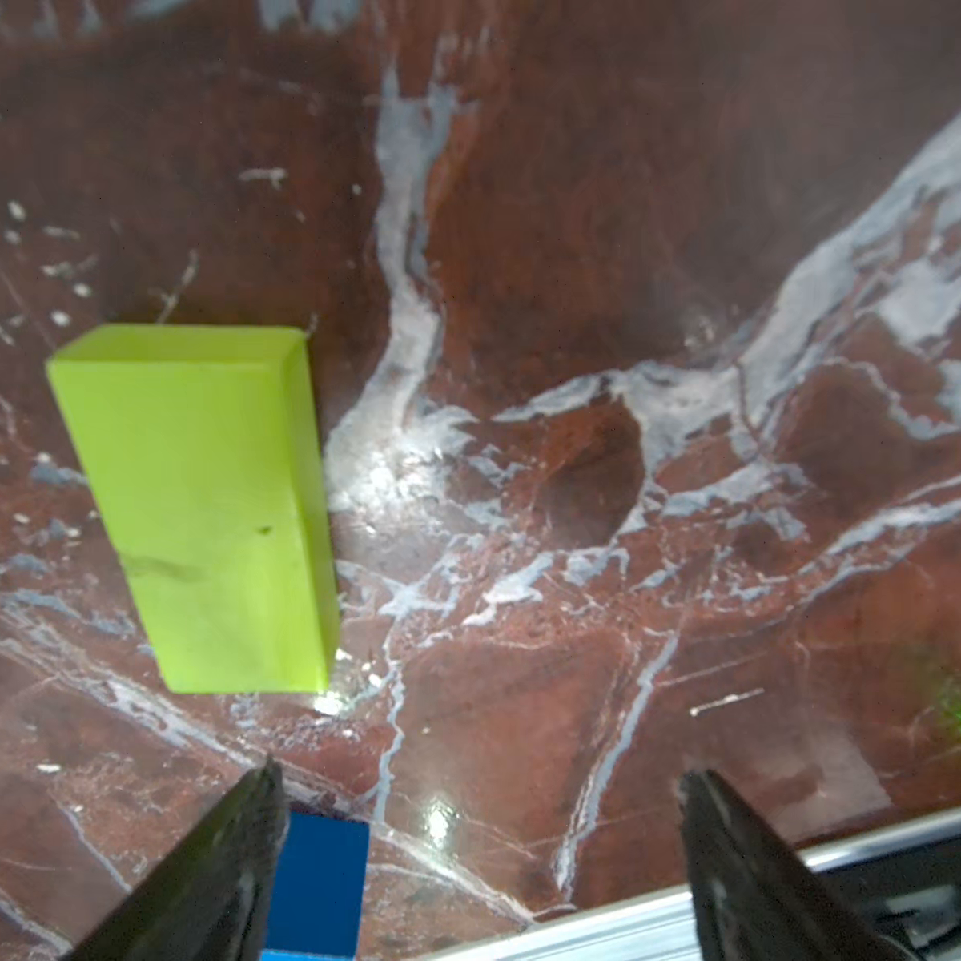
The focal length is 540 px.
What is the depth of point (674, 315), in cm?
8.4
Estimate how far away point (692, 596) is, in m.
0.114
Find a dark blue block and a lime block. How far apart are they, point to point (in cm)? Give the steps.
Dark blue block: pixel (319, 874), depth ~ 13.9 cm
Lime block: pixel (199, 506), depth ~ 8.0 cm
Difference across the image ~ 9.1 cm
Depth difference = 13.9 - 8.0 = 5.9 cm
Straight-line distance = sqrt(difference across the image**2 + depth difference**2) = sqrt(9.1**2 + 5.9**2) = 10.8 cm
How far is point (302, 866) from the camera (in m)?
0.140
